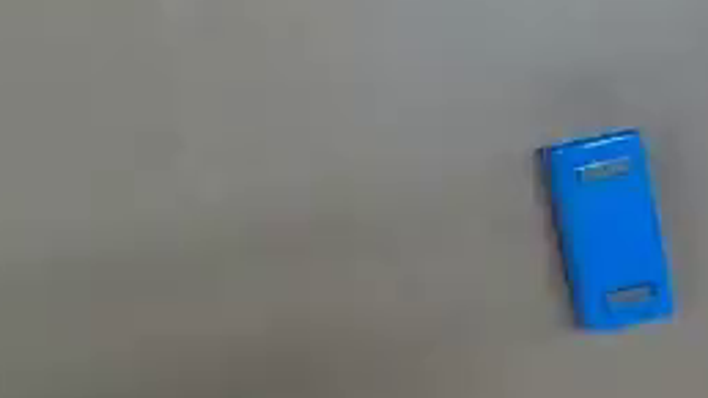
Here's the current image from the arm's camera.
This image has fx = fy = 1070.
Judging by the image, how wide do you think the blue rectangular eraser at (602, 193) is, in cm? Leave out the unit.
5.5

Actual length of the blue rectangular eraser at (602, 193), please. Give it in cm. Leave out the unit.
10.7

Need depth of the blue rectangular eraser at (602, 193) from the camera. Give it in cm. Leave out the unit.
59.6

